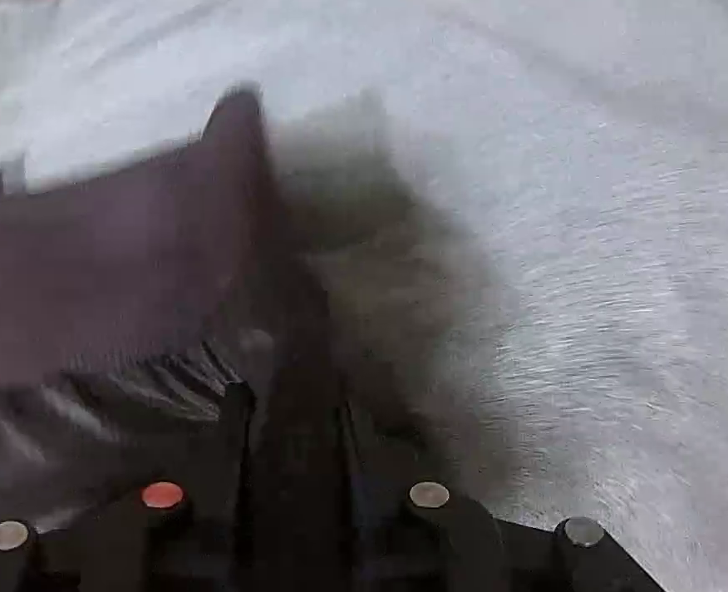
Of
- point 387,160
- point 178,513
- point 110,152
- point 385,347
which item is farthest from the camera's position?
point 110,152

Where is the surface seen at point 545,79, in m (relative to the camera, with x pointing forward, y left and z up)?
(0.198, -0.081, 0.091)

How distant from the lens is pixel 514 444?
0.486ft

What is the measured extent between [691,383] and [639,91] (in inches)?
4.84

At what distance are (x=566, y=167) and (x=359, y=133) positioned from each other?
0.279ft

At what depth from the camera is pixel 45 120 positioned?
260mm

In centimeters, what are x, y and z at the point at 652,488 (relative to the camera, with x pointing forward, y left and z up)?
(13.3, -9.1, -6.0)

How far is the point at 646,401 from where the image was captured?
5.66 inches

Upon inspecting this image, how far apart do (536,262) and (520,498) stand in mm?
77

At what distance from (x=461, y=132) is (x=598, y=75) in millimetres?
72

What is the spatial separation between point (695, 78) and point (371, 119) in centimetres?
15.5

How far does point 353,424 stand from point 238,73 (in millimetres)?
205

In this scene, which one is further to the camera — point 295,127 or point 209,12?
point 209,12

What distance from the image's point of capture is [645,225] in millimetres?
165

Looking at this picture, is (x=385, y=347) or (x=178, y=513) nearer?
(x=178, y=513)

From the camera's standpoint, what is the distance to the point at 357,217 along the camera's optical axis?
188 mm

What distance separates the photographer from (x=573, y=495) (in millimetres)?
139

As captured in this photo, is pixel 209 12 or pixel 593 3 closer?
pixel 593 3

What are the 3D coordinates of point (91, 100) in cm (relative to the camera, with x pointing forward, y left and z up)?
(25.6, 15.8, 11.5)

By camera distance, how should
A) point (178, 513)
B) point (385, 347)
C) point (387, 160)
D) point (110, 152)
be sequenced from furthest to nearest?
1. point (110, 152)
2. point (387, 160)
3. point (385, 347)
4. point (178, 513)

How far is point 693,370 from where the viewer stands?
0.143 m

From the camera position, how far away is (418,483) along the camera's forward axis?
0.268ft

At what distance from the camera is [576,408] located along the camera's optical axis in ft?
0.487
